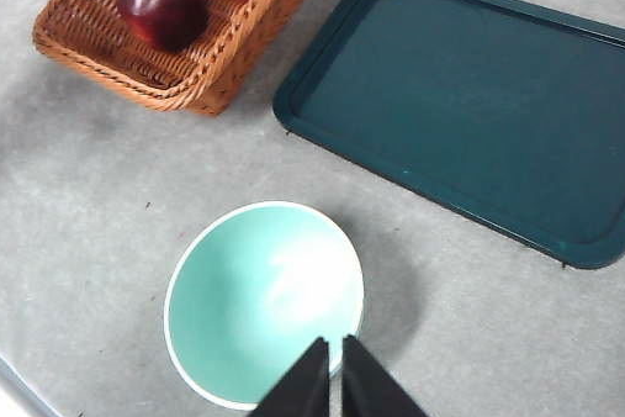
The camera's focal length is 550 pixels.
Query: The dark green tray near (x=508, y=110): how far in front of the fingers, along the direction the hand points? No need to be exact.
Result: 11 inches.
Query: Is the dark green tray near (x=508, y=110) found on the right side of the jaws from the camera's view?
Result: Yes.
